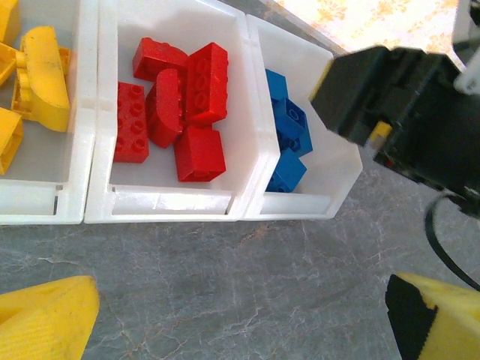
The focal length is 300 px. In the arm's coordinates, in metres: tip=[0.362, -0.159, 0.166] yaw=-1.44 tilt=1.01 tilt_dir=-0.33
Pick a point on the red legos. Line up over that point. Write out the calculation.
Red legos: at (180, 105)
Going straight down, the gripper lands at: (119, 300)
Gap right in the picture ~ 0.018 m
Gap up in the picture ~ 0.155 m
Picture right, in the arm's axes = (cos(yaw), sin(yaw)) = (cos(-1.44), sin(-1.44)) = (0.130, -0.991)
Picture up, in the arm's axes = (-sin(yaw), cos(yaw)) = (0.991, 0.130)
Move = gap right * picture right + gap up * picture up = 0.018 * (0.130, -0.991) + 0.155 * (0.991, 0.130) = (0.156, 0.002) m
Target = tip + move = (0.362, -0.159) + (0.156, 0.002) = (0.518, -0.157) m
Length of the move = sqrt(0.156**2 + 0.002**2) = 0.156 m
Lined up to begin with (within 0.02 m)? 0.156 >= 0.02, so no
